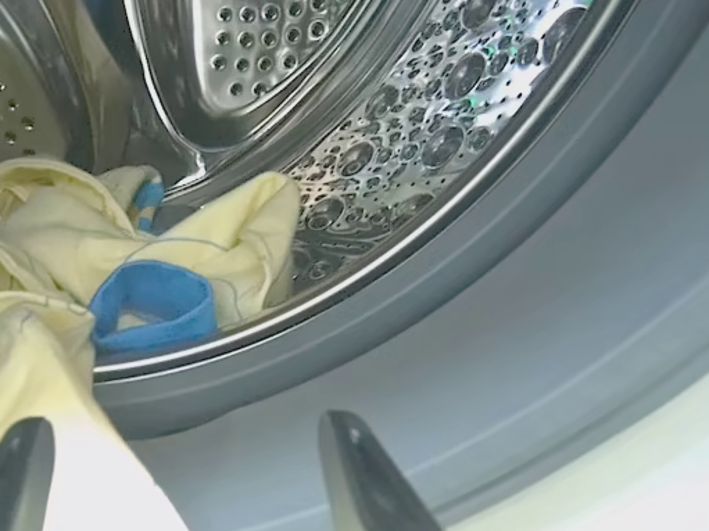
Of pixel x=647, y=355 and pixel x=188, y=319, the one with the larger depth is pixel x=188, y=319.
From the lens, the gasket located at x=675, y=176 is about 17 centimeters away.
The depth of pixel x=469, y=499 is 16 centimeters.
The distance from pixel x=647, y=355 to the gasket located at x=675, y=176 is 4 centimeters.
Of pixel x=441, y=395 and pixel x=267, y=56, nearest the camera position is pixel x=441, y=395.
